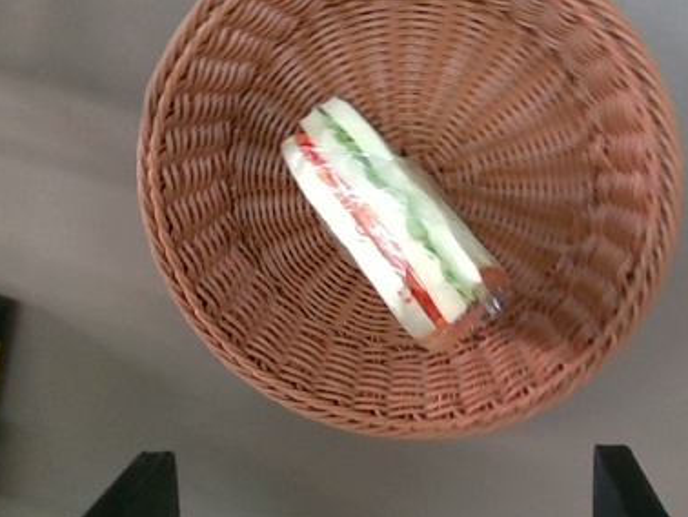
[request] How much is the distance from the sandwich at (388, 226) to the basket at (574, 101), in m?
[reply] Approx. 0.140 metres
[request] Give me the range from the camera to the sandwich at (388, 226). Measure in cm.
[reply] Approx. 34.5 centimetres
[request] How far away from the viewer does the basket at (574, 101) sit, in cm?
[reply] Approx. 38.9 centimetres
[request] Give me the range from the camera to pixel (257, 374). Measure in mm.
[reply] Approx. 428 millimetres
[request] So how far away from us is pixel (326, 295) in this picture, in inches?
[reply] Approx. 17.8 inches
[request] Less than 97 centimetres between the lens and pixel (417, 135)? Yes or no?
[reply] Yes
